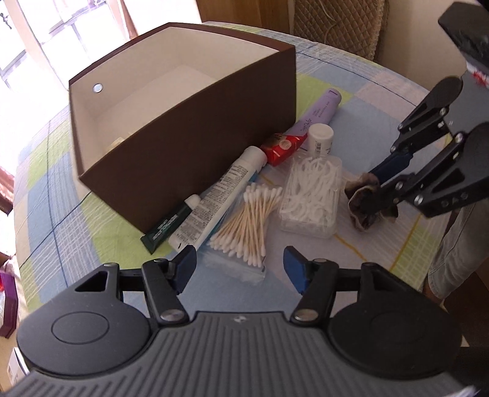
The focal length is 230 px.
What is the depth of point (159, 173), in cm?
19.9
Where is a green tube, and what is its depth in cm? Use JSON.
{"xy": [166, 224], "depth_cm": 23.5}
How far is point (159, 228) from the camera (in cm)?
23.5
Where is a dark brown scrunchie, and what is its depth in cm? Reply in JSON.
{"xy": [363, 208], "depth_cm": 17.9}
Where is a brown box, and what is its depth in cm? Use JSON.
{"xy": [189, 146], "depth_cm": 20.3}
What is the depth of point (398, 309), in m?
0.052
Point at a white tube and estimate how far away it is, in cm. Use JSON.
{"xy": [220, 195], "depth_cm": 22.8}
